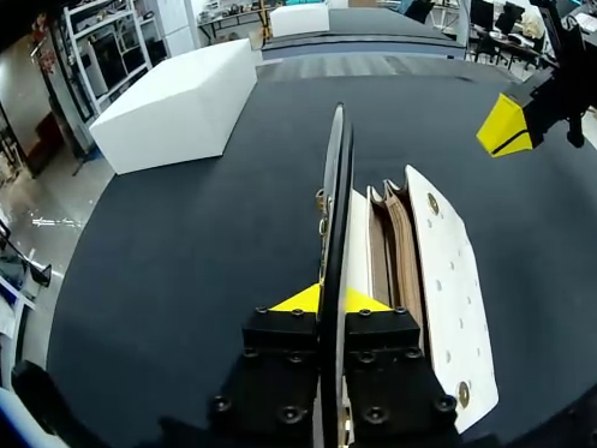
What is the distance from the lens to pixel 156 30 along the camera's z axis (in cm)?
278.9

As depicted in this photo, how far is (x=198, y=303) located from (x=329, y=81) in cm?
63.0

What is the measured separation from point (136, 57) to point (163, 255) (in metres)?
3.91

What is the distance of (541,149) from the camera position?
13.90 inches

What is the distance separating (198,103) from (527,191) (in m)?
0.59

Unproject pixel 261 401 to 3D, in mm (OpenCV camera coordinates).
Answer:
(-12, 50, 58)

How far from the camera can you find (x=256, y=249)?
0.33 m

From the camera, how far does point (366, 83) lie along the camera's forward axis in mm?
592

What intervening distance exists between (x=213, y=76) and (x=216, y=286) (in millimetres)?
371

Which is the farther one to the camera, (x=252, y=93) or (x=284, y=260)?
(x=252, y=93)

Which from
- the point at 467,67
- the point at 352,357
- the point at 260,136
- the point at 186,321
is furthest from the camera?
the point at 467,67

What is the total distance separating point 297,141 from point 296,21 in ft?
3.89

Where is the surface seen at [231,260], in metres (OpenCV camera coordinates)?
(-0.088, 0.048, 0.324)

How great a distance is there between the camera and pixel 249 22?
387.1cm

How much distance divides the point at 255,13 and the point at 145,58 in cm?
255.4

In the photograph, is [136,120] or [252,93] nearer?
[136,120]

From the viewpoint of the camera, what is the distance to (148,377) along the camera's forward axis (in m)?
0.23

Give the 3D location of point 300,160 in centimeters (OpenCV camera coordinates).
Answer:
(0.3, -10.8, 42.3)

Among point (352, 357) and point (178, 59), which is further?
point (178, 59)

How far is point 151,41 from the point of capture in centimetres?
279.6

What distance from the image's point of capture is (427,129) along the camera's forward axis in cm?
43.4

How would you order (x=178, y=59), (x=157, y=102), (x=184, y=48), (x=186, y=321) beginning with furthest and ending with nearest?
1. (x=184, y=48)
2. (x=178, y=59)
3. (x=157, y=102)
4. (x=186, y=321)

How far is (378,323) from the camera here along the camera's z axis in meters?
0.08
